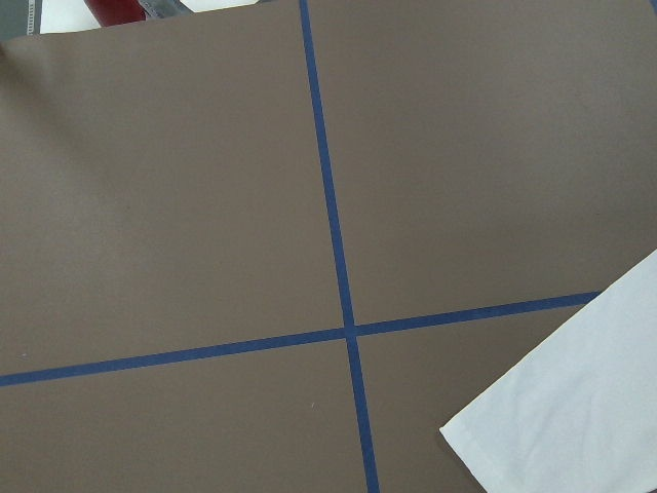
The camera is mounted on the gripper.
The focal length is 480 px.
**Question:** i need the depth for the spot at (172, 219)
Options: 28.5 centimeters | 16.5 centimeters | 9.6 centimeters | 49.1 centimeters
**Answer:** 49.1 centimeters

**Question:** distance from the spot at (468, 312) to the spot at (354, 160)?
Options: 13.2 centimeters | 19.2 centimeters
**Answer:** 19.2 centimeters

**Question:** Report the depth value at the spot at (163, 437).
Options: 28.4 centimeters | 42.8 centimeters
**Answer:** 42.8 centimeters

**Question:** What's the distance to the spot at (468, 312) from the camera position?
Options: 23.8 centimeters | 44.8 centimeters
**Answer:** 44.8 centimeters

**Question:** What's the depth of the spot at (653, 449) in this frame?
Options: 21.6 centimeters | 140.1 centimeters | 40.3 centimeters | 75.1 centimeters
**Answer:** 40.3 centimeters

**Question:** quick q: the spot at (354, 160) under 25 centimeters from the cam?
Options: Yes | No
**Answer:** No

